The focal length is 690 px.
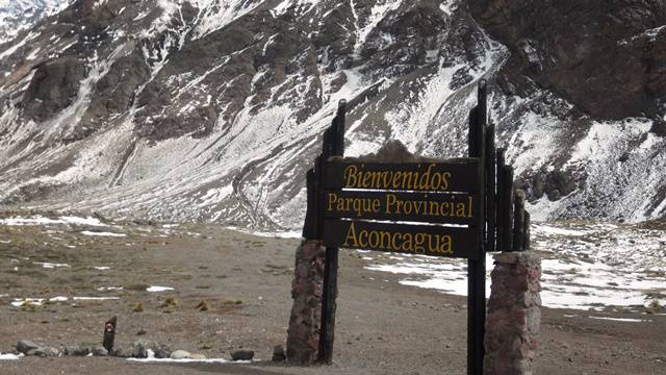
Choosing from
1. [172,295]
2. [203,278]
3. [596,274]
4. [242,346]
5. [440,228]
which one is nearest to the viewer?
[440,228]

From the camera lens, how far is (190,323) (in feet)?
57.8

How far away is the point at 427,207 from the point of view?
11.7 m

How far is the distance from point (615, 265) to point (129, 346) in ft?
105

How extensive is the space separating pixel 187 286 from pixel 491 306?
16.7m

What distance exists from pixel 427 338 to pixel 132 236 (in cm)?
2901

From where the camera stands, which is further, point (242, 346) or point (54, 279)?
point (54, 279)

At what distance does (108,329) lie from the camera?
44.4ft

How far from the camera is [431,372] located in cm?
1334

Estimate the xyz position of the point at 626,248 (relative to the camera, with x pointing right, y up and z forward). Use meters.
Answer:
(18.68, -3.87, 44.00)

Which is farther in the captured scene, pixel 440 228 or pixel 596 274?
pixel 596 274

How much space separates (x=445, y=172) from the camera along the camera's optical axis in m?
11.6

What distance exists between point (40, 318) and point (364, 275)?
56.4ft

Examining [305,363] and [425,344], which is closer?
[305,363]

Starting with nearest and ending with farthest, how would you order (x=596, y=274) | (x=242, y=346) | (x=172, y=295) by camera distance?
(x=242, y=346) → (x=172, y=295) → (x=596, y=274)

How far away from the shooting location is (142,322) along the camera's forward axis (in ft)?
58.4

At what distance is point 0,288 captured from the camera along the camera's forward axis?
2369 centimetres

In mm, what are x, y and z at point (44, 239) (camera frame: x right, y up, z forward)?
(-15546, -2773, 37281)

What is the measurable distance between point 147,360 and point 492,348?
6223 millimetres

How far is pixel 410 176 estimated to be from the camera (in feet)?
39.2

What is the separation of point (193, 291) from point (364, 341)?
999 centimetres

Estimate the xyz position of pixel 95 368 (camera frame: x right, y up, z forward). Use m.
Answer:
(-4.01, -3.04, 11.67)

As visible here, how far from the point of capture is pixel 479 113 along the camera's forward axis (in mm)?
11266
